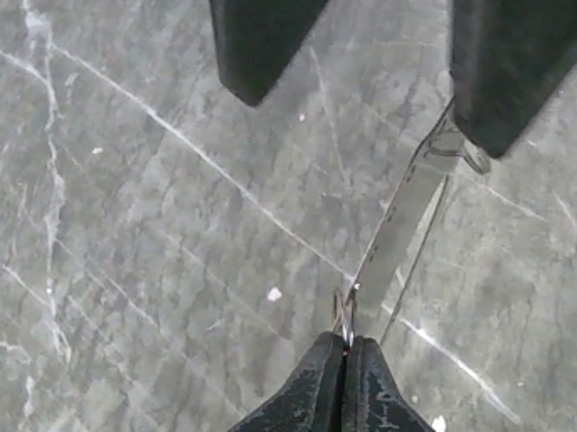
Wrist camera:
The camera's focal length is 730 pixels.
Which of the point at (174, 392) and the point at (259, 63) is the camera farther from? the point at (174, 392)
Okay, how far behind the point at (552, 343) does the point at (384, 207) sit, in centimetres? 5.0 centimetres
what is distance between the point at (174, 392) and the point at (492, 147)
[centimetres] 23.3 centimetres
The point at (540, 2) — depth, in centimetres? 11.2 centimetres
